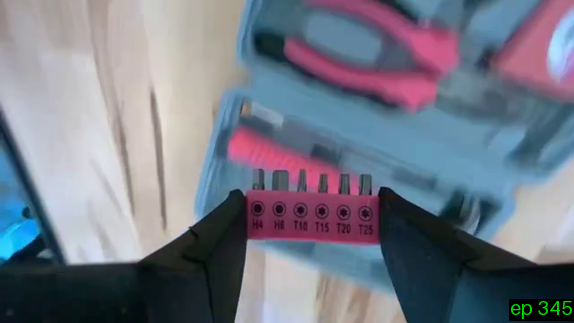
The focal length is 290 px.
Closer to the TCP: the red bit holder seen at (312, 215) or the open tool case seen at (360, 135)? the red bit holder
